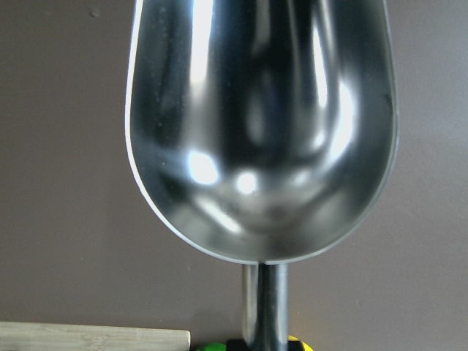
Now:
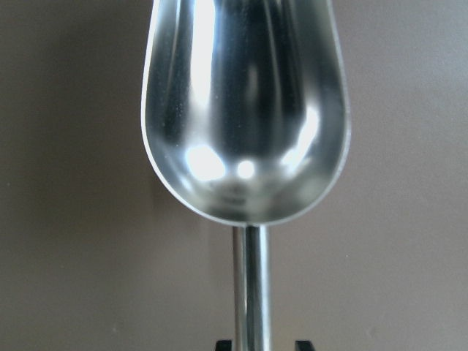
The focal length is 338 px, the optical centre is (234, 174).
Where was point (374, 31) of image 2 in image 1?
[408, 111]
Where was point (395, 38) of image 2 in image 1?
[419, 119]
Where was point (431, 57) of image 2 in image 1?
[437, 136]
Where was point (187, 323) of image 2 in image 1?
[237, 272]
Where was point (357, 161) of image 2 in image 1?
hidden
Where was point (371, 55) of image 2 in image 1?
[402, 126]
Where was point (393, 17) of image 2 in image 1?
[422, 106]
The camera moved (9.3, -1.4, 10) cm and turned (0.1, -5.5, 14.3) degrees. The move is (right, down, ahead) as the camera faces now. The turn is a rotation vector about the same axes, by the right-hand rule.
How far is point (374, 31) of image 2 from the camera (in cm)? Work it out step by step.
In image 1: (408, 111)
Lens distortion: small
With the camera's turn undone = (408, 111) rotated by (-0.1, 5.5, -14.3) degrees = (428, 61)
Disparity in x = 428 - 374 = 54 px
Pixels from centre = 428 - 234 = 194 px
Depth = (focal length · move right - pixels from centre · move ahead) / disparity = (338 · 9.3 - 194 · 10) / 54 = (3143.4 - 1940) / 54 = 1203.4 / 54 = 22.3 cm
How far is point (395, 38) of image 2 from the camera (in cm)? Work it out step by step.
In image 1: (419, 119)
Lens distortion: small
With the camera's turn undone = (419, 119) rotated by (-0.1, 5.5, -14.3) degrees = (442, 66)
Disparity in x = 442 - 395 = 47 px
Pixels from centre = 442 - 234 = 208 px
Depth = (focal length · move right - pixels from centre · move ahead) / disparity = (338 · 9.3 - 208 · 10) / 47 = (3143.4 - 2080) / 47 = 1063.4 / 47 = 22.6 cm
